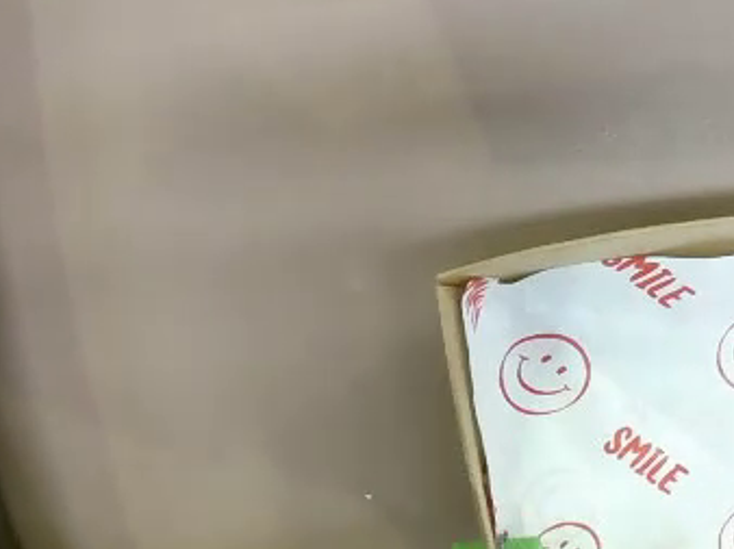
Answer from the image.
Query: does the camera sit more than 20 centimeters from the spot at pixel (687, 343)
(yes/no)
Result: No.
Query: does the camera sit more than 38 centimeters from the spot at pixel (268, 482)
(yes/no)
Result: No.
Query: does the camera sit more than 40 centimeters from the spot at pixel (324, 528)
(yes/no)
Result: No.
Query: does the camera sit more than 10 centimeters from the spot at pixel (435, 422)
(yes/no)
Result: Yes.
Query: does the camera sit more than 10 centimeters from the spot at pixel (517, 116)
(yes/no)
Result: Yes.
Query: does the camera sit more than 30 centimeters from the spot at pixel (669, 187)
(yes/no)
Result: No.
